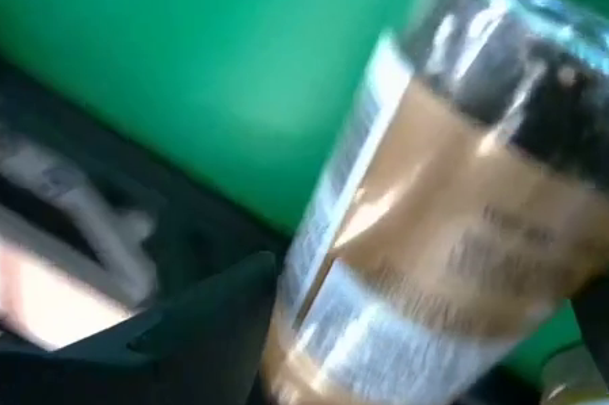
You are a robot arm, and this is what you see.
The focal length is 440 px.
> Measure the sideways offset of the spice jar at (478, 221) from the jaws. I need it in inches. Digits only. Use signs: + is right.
+0.3
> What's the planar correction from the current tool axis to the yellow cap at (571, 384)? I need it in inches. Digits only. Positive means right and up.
(+2.2, -2.0)
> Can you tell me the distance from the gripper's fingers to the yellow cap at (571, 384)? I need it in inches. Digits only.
3.1
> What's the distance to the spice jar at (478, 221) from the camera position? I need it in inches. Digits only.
2.9
